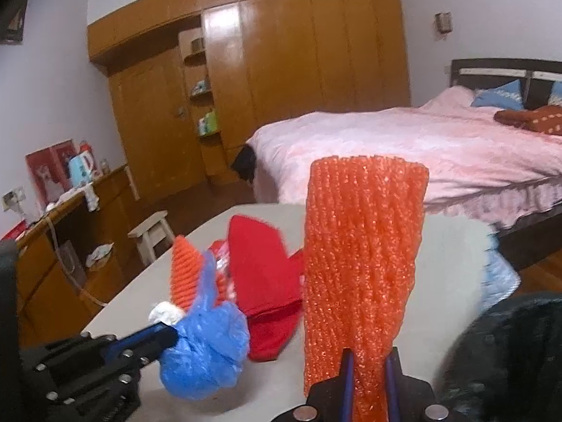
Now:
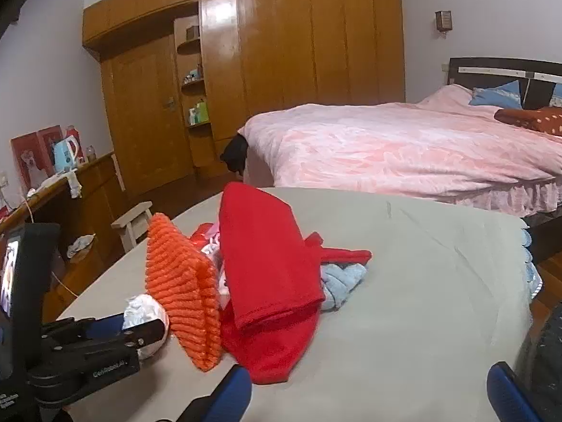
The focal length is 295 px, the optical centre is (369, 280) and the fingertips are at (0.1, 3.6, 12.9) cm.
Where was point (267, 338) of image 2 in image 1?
[262, 328]
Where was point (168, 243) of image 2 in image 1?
[189, 260]
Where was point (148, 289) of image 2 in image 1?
[172, 295]
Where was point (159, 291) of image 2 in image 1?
[182, 297]
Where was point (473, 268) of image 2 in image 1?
[430, 272]
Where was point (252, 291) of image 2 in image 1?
[251, 295]
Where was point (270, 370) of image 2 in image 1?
[265, 351]
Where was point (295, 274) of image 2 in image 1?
[281, 282]
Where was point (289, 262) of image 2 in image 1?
[277, 273]
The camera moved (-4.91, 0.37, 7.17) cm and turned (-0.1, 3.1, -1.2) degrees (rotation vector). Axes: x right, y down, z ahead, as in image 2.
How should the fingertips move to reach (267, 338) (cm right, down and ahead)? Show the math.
Match in image 1: (262, 328)
Lens distortion: too large to triangulate
Depth ≈ 19.2 cm
Right of the camera ≈ -7.0 cm
Down from the camera ≈ 4.0 cm
From the fingertips = (right, down, depth) − fingertips = (-7.0, 4.0, 19.2) − (0.1, 3.6, 12.9) = (-7.1, 0.4, 6.3) cm
Is that point where the fingertips would close? no
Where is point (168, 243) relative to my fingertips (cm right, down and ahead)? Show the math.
Match in image 1: (189, 260)
Lens distortion: too large to triangulate
Depth ≈ 20.5 cm
Right of the camera ≈ -17.0 cm
Down from the camera ≈ -3.2 cm
From the fingertips = (right, down, depth) − fingertips = (-17.0, -3.2, 20.5) − (0.1, 3.6, 12.9) = (-17.1, -6.8, 7.6) cm
Is that point where the fingertips would close? no
